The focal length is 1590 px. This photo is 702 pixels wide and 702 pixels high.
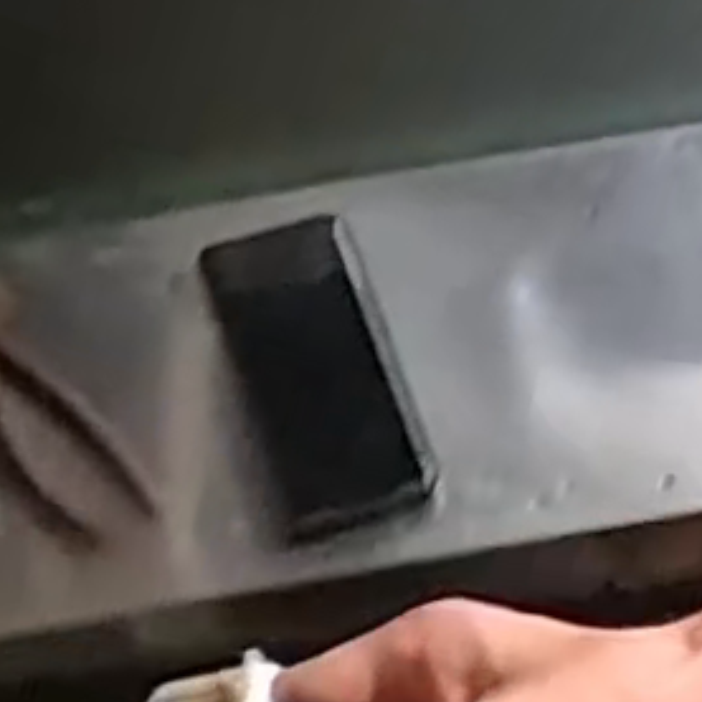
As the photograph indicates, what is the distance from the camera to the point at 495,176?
874mm

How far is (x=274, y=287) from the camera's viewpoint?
2.738 feet

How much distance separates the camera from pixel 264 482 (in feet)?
2.578

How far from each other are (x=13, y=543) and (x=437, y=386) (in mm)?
224

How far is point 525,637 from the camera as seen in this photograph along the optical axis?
451mm

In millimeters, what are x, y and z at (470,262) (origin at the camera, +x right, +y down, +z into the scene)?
(63, -47, 849)

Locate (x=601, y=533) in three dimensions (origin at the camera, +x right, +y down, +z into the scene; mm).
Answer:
(123, 89, 770)

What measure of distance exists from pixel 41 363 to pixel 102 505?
0.085 metres

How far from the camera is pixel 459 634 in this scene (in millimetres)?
457

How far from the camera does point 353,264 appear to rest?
841mm

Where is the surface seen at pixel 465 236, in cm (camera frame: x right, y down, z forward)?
(6.1, -6.1, 85.9)

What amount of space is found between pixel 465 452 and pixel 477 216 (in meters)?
0.149

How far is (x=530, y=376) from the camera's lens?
0.783 m

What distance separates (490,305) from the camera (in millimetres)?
825

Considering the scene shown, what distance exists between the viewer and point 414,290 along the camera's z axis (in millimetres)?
837

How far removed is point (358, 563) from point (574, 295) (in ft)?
0.585

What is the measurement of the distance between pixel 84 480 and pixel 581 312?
0.860 ft
